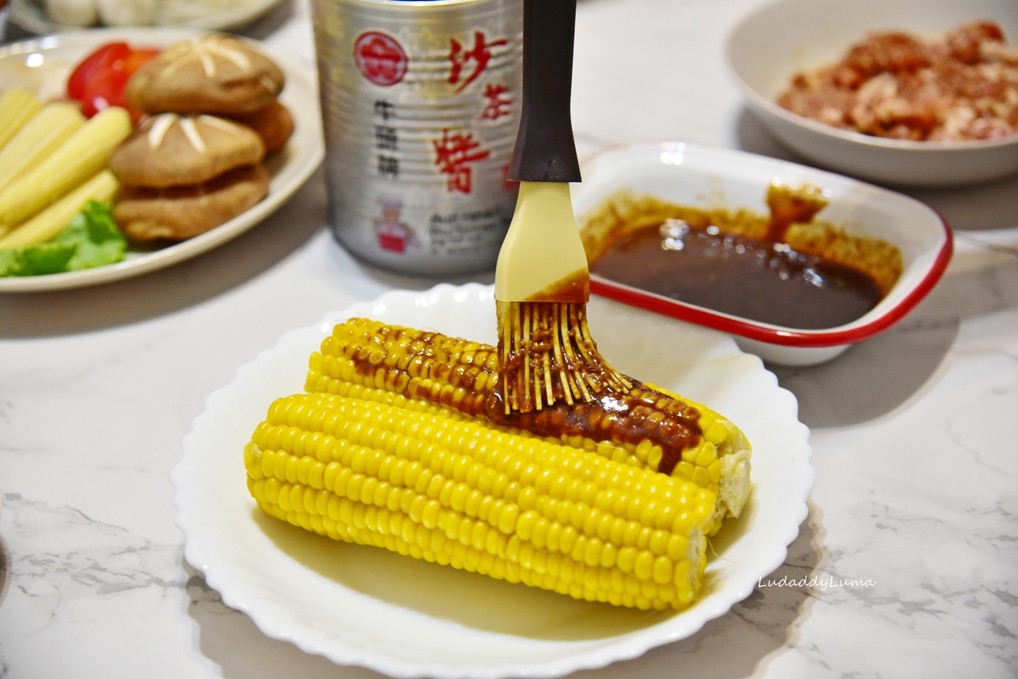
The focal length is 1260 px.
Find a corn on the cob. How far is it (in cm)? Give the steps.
Position in the image: (480, 497)
Edge pixels: (253, 440), (705, 554)
Size in the image = √((705 - 253)² + (554 - 440)²) = 466 px
True size ≈ 15.2 cm
Distance = focal length · true size / size in the image = 1260 · 15.2 / 466 = 41.1 cm
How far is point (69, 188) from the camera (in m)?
0.59
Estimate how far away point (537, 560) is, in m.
0.41
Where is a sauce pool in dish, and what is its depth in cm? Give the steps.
Position in the image: (744, 258)
Edge pixels: (584, 239), (896, 279)
Size in the image = √((896 - 584)² + (279 - 239)²) = 315 px
True size ≈ 13.7 cm
Distance = focal length · true size / size in the image = 1260 · 13.7 / 315 = 54.8 cm
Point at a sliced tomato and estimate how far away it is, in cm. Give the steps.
Position in the image: (107, 77)
Edge pixels: (79, 101), (152, 48)
Size in the image = √((152 - 79)² + (101 - 48)²) = 90 px
True size ≈ 4.6 cm
Distance = focal length · true size / size in the image = 1260 · 4.6 / 90 = 64.4 cm
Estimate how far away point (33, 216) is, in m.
0.58
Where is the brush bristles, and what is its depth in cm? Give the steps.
Position in the image: (549, 356)
Edge pixels: (498, 320), (625, 393)
Size in the image = √((625 - 498)² + (393 - 320)²) = 146 px
True size ≈ 5.0 cm
Distance = focal length · true size / size in the image = 1260 · 5.0 / 146 = 43.2 cm
